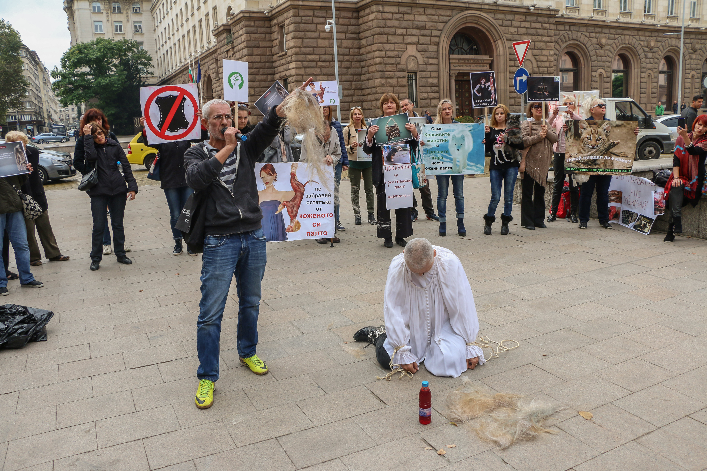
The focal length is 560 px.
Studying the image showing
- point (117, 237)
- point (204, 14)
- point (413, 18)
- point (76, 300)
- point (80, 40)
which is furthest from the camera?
point (80, 40)

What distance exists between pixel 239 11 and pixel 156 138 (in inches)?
1006

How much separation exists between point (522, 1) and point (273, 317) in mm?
28503

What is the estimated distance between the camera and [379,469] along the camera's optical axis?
3.00 meters

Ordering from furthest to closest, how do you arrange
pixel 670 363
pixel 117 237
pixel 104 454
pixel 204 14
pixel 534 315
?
pixel 204 14, pixel 117 237, pixel 534 315, pixel 670 363, pixel 104 454

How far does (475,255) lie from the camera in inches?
299

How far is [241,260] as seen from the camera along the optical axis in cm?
396

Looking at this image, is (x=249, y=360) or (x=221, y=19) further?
(x=221, y=19)

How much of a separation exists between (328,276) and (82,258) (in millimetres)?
4044

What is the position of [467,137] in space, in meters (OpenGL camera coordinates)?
(1.79, 1.53, -8.79)

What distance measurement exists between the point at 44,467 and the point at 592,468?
2.98 m

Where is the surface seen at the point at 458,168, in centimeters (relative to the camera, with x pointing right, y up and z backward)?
(164, 104, -870)

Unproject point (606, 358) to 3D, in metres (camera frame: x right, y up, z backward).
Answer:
(1.93, -0.93, -4.27)

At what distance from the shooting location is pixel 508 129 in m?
8.61

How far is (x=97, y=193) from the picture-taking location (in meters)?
7.45

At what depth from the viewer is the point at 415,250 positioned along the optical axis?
11.9 feet

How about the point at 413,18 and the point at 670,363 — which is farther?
the point at 413,18

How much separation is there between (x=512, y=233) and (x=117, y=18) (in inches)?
3188

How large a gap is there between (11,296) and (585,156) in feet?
27.2

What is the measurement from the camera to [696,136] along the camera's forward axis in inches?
297

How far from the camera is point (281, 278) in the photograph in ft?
22.6

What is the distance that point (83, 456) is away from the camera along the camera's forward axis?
321cm

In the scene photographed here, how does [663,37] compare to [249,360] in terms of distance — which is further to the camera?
[663,37]
